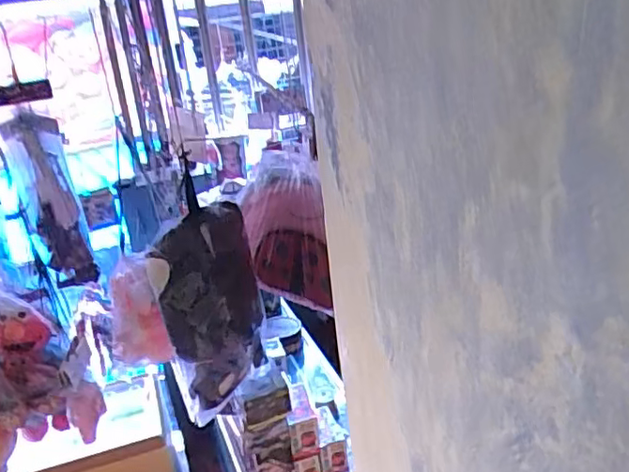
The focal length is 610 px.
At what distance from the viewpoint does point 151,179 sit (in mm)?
2627

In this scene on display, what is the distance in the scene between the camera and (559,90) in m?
0.19

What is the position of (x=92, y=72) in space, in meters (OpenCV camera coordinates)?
(-0.940, -0.689, 2.590)

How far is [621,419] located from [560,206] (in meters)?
0.07

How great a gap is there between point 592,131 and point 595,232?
0.03m

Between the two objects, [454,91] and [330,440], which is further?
[330,440]

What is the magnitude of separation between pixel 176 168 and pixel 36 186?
0.86 meters

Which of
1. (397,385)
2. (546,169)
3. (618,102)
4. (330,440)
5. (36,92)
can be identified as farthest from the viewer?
(330,440)

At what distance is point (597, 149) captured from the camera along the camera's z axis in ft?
0.60

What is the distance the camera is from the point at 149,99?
2596 millimetres

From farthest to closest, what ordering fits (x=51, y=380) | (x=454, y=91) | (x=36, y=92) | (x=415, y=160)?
1. (x=36, y=92)
2. (x=51, y=380)
3. (x=415, y=160)
4. (x=454, y=91)

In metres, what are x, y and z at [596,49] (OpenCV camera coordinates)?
(0.079, -0.052, 0.172)

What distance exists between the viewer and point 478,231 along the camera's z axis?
0.25m

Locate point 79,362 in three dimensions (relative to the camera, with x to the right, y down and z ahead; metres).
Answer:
(-0.522, 0.280, 1.359)

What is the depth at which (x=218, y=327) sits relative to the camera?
134.6 centimetres

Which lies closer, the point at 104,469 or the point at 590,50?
the point at 590,50

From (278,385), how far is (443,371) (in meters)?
1.49

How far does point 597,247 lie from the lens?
191 millimetres

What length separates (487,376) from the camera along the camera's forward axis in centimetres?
27.5

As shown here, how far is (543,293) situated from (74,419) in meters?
1.33

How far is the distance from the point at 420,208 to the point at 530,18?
127 mm

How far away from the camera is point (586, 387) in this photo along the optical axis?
21.2cm

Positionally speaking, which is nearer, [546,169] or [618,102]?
[618,102]
